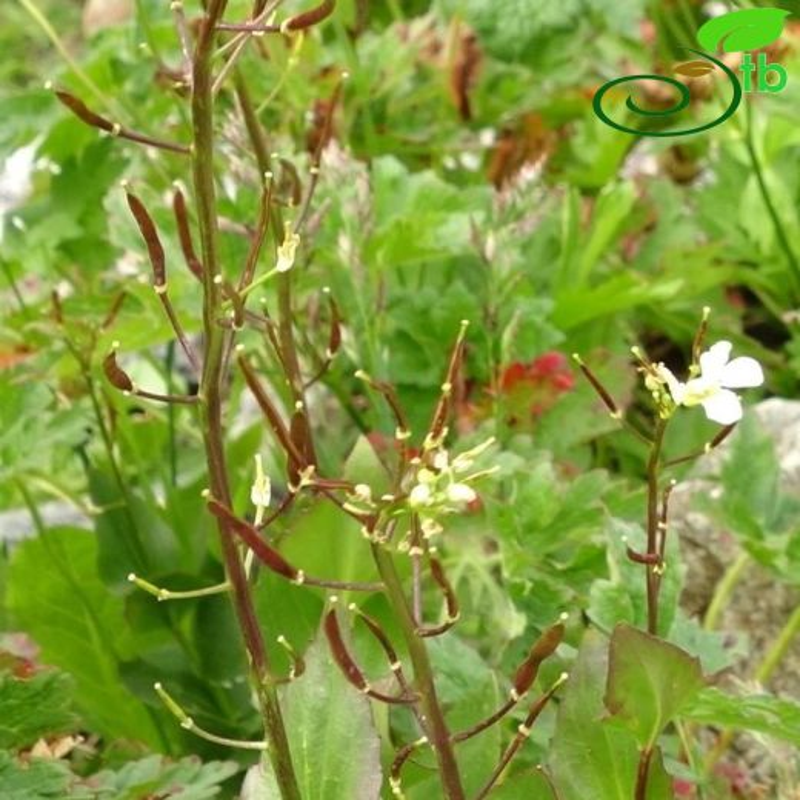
How far off is the slender seed pod located at (x=113, y=125) from whoever took this picture?
0.302 meters
Of the green leaf located at (x=77, y=626) and the flowering stalk located at (x=665, y=403), which sits deeper in the scene?
the green leaf
The plant stem located at (x=654, y=526) vs the spot at (x=157, y=654): is the first one farther from the camera? Return a boolean.
false
